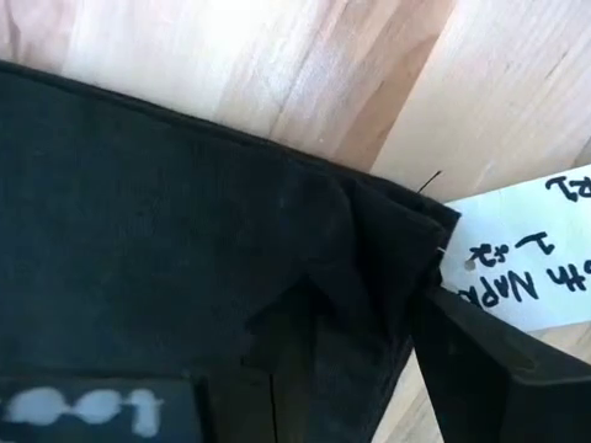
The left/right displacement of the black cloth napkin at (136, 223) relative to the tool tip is 6.3 cm to the left.
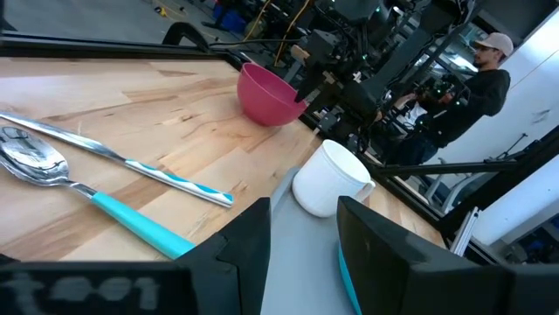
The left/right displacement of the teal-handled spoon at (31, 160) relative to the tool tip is 20.3 cm to the left.
